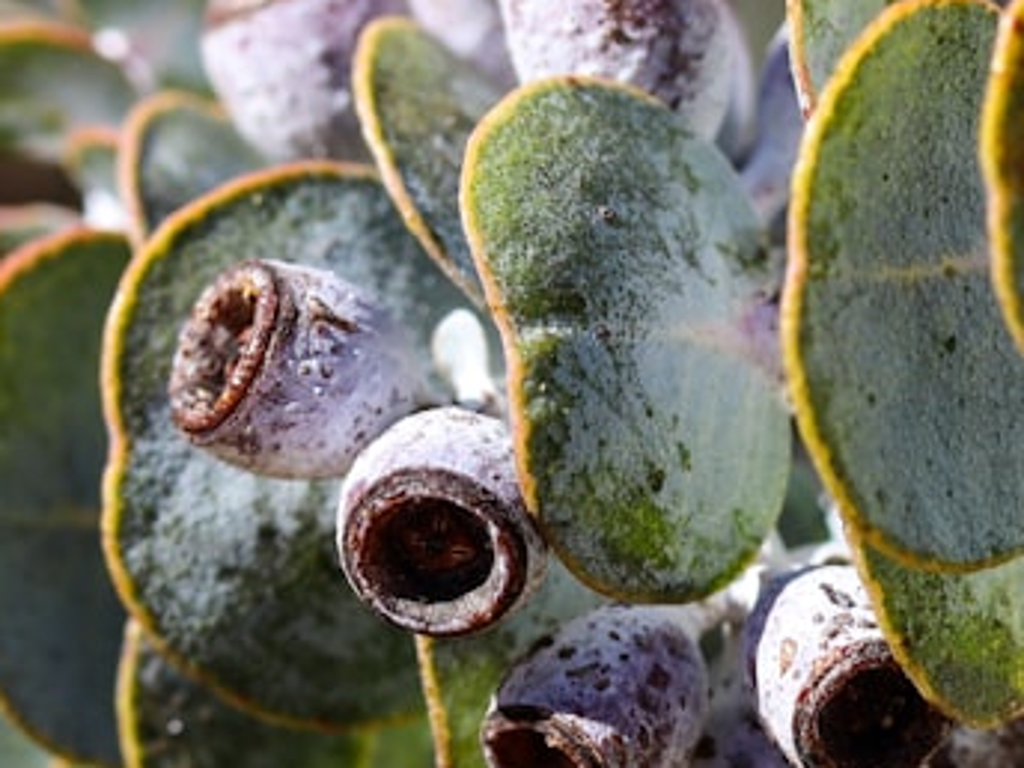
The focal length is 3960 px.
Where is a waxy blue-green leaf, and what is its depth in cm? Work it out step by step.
Location: (912, 305)
Edge pixels: (888, 7), (942, 567)
Span in pixels = √((942 − 888)² + (567 − 7)²) = 563 px
True span ≈ 2.0 cm
Distance = focal length × true span / span in pixels = 3960 × 2.0 / 563 = 14.1 cm
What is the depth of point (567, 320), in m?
0.138
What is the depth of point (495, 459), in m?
0.138
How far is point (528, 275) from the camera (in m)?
0.137
